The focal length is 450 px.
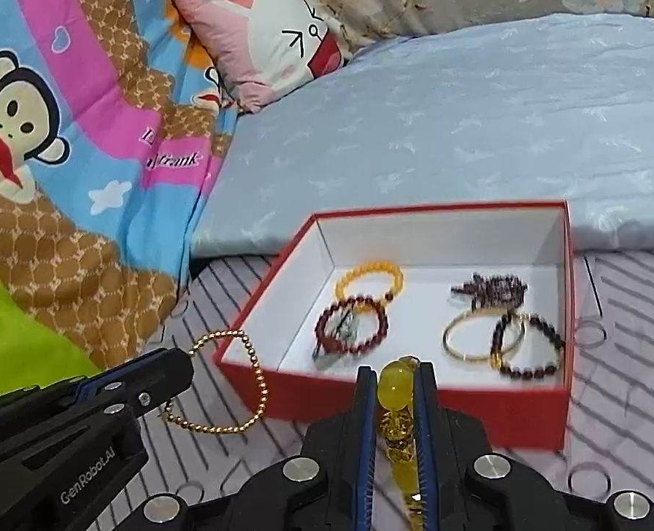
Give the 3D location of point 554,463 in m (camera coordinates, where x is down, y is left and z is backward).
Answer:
(0.117, -0.129, -0.221)

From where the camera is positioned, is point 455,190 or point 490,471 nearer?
point 490,471

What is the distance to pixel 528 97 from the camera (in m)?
0.58

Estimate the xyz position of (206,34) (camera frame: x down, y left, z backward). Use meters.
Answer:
(-0.491, 0.275, -0.863)

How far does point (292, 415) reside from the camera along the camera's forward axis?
0.31m

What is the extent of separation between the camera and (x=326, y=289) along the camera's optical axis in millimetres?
429

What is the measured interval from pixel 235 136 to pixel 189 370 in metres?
0.68

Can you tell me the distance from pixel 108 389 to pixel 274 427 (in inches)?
7.61

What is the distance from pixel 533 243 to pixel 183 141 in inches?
21.74

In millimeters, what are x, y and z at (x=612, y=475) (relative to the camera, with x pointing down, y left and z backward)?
(122, -157, -199)

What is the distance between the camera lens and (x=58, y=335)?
1.400 ft

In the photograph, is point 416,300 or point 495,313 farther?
point 416,300

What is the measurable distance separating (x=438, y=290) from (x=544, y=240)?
0.10m

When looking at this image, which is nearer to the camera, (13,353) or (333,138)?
(13,353)

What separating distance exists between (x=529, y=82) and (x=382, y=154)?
1.014ft

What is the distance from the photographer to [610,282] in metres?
0.31

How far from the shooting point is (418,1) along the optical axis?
3.123ft

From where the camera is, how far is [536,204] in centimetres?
32.6

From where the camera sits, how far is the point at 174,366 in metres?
0.18

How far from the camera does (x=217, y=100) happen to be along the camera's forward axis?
780mm

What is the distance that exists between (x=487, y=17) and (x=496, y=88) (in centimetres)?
44.8

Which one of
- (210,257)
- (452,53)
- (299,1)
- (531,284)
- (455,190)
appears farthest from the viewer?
(299,1)

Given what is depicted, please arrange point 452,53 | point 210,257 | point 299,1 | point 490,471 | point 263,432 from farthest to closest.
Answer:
point 299,1 → point 452,53 → point 210,257 → point 263,432 → point 490,471
